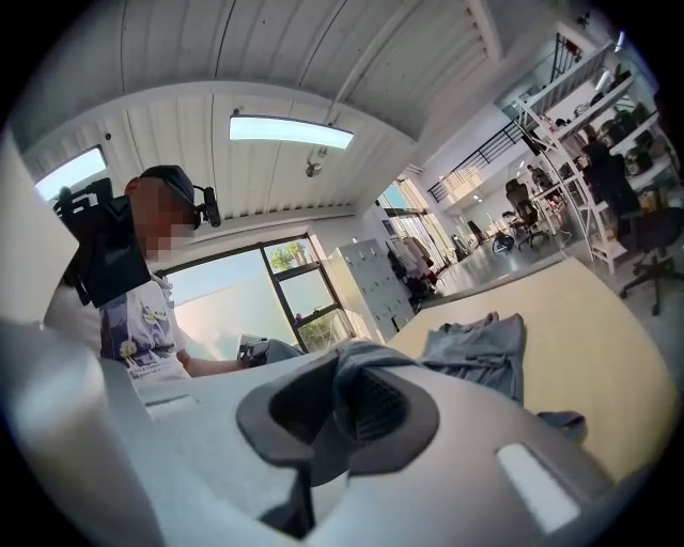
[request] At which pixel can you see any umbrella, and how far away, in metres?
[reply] I don't see any umbrella in this image.
[request] Order the garment at pixel x=480, y=347 and the spot at x=378, y=222 by distance to the camera: which is closest? Reply in plain English.
[reply] Pretty sure it's the garment at pixel x=480, y=347.
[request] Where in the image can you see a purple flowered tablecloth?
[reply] I can't find the purple flowered tablecloth in this picture.
[request] Please give distance of the spot at x=448, y=349 from the spot at x=465, y=145. Reply in plain English.
[reply] I'd say 8.14 meters.
